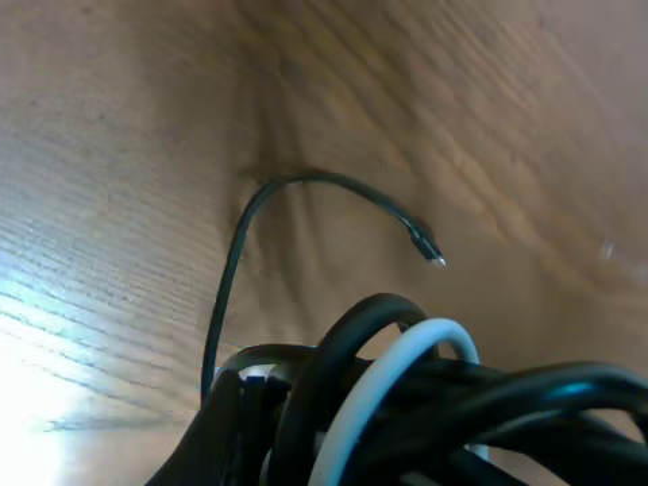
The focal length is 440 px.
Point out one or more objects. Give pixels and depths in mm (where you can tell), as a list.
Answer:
- white cord (402, 358)
- table (10, 203): 170 mm
- cables (483, 404)
- thin black cord (340, 181)

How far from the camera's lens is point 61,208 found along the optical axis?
0.589 ft

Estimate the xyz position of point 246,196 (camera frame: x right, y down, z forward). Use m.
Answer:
(-0.039, -0.023, 0.218)

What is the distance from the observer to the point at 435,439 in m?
0.075

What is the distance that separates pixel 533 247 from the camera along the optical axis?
33.0cm

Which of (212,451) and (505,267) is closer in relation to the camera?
(212,451)

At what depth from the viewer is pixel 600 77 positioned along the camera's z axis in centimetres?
31.8

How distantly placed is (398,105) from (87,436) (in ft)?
0.783

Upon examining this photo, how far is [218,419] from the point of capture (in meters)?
0.070

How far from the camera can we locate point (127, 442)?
21.9cm

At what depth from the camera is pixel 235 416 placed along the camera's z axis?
0.072m

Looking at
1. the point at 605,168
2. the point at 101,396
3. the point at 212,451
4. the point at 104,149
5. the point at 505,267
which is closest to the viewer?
the point at 212,451

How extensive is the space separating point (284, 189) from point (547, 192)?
201 mm

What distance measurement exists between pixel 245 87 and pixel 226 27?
1.05 inches

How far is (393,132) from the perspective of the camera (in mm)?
250

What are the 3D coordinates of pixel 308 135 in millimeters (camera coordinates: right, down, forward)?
(-8, -55, 227)

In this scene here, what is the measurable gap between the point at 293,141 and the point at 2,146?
129 millimetres

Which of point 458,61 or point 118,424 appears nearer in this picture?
point 118,424
